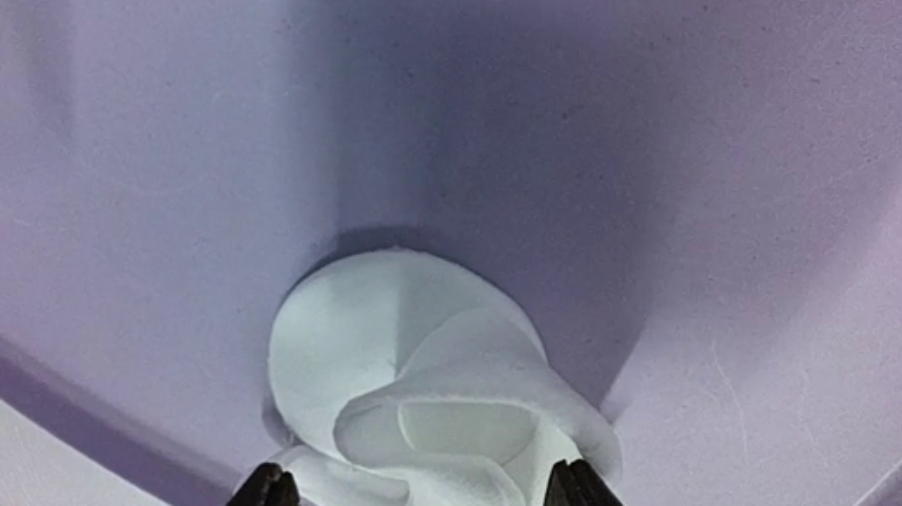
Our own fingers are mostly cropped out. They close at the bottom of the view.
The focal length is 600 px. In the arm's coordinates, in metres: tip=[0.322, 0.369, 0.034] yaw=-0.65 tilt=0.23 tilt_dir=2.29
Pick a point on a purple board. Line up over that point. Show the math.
Purple board: pixel (627, 42)
Spot straight below the gripper: (447, 465)
Error right in the picture ~ 0.022 m
Error up in the picture ~ 0.070 m
Picture right, in the arm's axes = (cos(yaw), sin(yaw)) = (cos(-0.65), sin(-0.65)) = (0.796, -0.605)
Picture up, in the arm's axes = (-sin(yaw), cos(yaw)) = (0.605, 0.796)
Move = error right * picture right + error up * picture up = 0.022 * (0.796, -0.605) + 0.070 * (0.605, 0.796) = (0.060, 0.042) m
New position = tip + move = (0.322, 0.369) + (0.060, 0.042) = (0.382, 0.411) m
Distance to move = sqrt(0.060**2 + 0.042**2) = 0.073 m
Lined up to begin with (within 0.02 m)? 0.073 >= 0.02, so no
